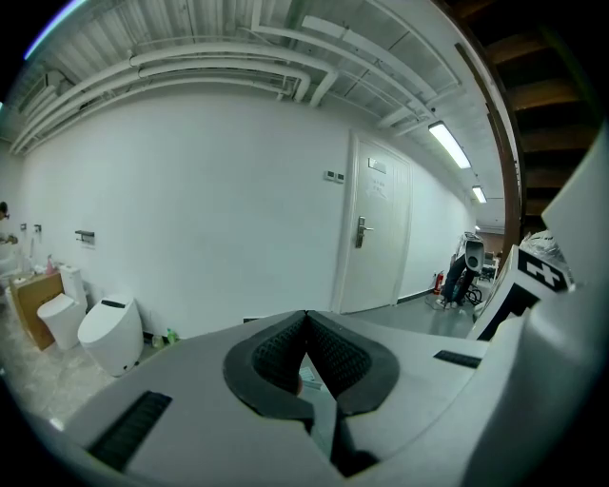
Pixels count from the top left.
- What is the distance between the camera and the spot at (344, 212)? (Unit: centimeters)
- 157.9 cm
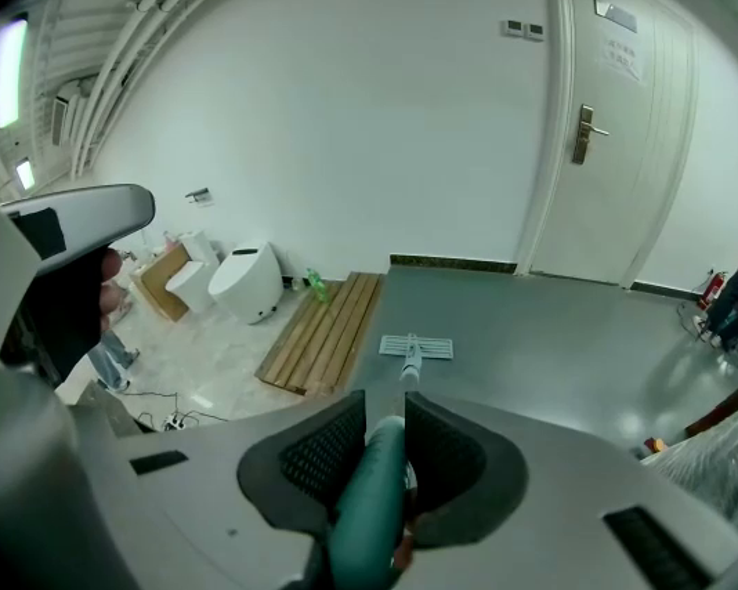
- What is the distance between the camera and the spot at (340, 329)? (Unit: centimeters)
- 150.4 cm
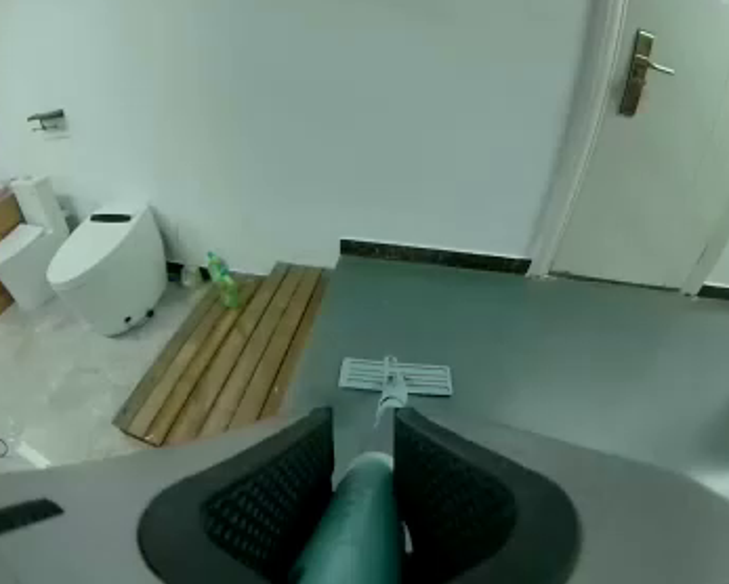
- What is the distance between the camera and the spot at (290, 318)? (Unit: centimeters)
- 155.5 cm
